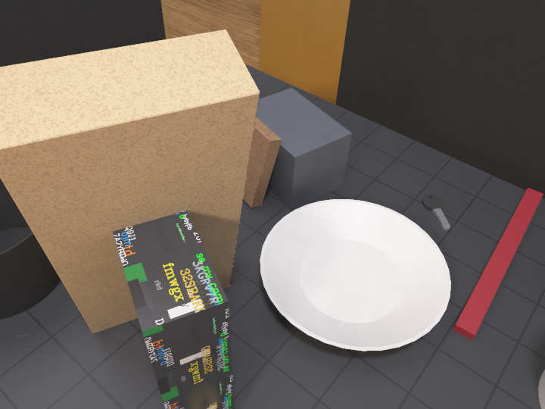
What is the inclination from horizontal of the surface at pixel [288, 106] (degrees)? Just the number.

0

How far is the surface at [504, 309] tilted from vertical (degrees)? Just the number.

90

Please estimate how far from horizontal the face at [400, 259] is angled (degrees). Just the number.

27

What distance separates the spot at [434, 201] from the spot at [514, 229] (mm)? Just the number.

78

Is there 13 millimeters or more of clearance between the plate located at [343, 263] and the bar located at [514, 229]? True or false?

true

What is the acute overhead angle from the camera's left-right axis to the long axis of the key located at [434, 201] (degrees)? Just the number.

82

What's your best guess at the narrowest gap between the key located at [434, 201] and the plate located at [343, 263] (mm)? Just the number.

42

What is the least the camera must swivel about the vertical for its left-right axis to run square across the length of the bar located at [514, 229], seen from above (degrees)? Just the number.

35

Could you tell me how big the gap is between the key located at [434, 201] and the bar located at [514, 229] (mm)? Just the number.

44

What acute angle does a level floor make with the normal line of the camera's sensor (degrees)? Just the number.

45

